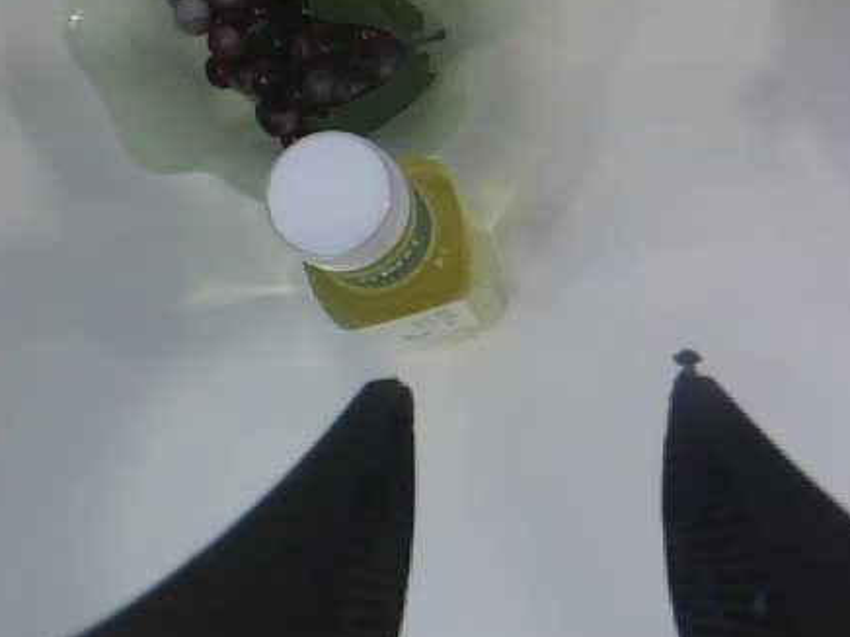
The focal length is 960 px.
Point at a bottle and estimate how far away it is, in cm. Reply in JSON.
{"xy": [396, 265], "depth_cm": 31.3}
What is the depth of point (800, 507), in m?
0.09
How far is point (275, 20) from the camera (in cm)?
46.1
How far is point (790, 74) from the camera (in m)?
0.49
